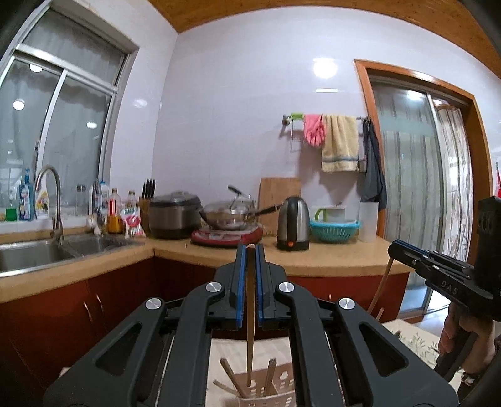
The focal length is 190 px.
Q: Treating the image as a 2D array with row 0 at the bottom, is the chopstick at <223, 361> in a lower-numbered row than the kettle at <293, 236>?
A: yes
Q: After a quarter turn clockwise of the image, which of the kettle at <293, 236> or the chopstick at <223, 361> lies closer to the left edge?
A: the chopstick
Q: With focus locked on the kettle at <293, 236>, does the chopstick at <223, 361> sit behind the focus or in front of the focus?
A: in front of the focus
